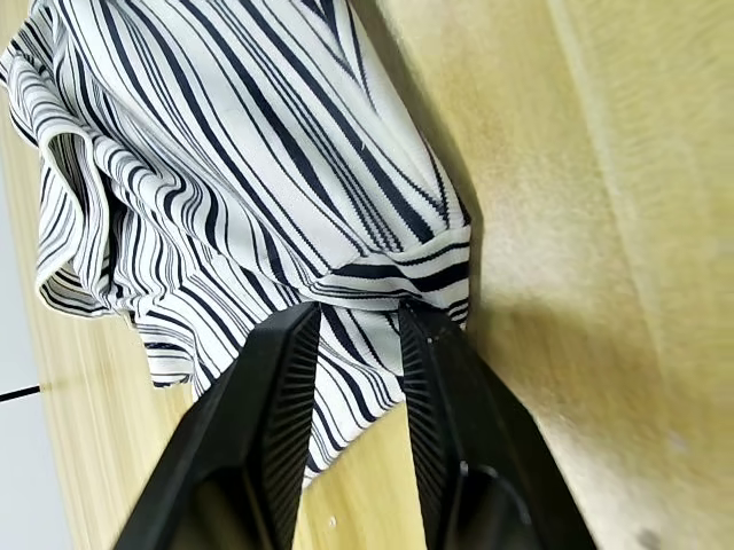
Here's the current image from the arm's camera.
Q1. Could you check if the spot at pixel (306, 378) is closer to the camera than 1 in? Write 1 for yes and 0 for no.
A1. 0

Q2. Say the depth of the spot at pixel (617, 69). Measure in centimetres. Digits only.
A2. 6.9

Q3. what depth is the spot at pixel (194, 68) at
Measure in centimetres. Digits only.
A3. 12.0

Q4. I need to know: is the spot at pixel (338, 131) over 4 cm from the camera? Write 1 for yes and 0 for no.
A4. 1

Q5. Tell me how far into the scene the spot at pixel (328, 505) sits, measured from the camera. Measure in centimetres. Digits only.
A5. 15.1

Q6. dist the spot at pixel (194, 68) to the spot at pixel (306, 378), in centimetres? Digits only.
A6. 11.5

